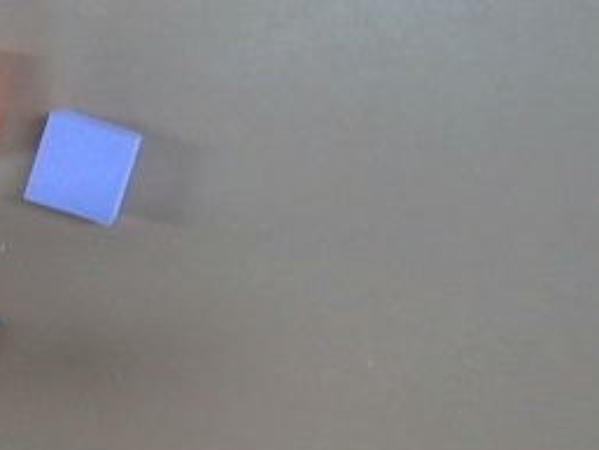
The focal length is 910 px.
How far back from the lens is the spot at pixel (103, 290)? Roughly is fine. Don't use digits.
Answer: Sixty-five centimetres.
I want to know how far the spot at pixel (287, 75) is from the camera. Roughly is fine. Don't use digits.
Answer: Sixty-four centimetres.
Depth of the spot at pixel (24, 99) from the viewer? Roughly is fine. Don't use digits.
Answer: Sixty-two centimetres.
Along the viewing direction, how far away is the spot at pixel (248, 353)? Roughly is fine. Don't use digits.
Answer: Sixty-seven centimetres.
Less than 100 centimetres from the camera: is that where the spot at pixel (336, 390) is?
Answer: Yes.
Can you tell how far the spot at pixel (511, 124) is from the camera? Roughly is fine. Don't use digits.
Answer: Sixty-six centimetres.
